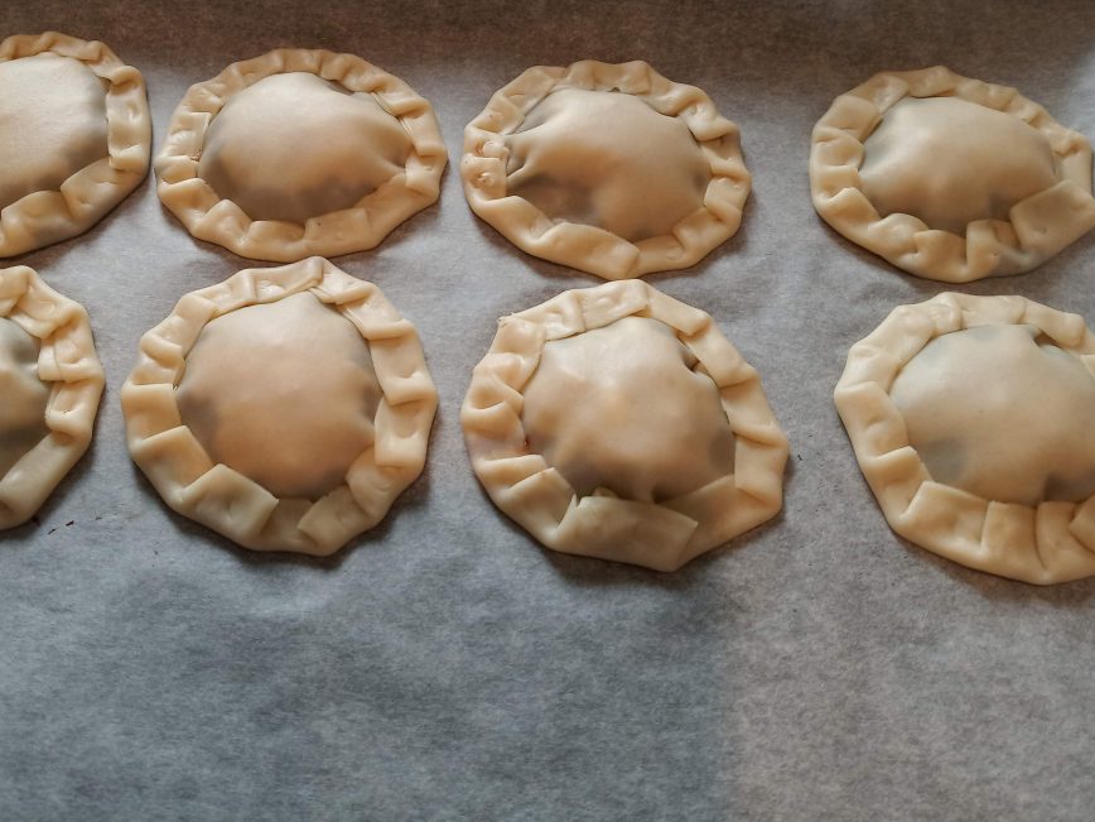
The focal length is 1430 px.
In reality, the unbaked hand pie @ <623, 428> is 93 millimetres wide.
